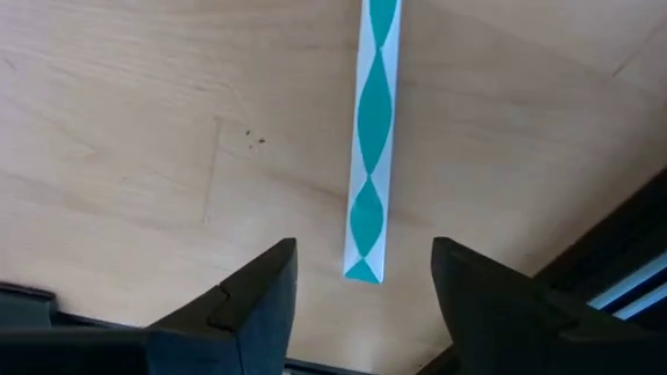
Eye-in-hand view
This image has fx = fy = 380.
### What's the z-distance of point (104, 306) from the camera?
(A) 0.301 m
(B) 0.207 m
(B) 0.207 m

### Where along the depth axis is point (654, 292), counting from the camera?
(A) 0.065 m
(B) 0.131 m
(B) 0.131 m

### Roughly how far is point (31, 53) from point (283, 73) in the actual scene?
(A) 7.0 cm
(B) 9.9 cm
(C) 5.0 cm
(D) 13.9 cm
(A) 7.0 cm

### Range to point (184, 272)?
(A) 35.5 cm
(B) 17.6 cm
(B) 17.6 cm

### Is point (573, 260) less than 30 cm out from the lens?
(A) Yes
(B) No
(A) Yes

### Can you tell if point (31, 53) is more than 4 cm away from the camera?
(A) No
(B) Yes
(B) Yes

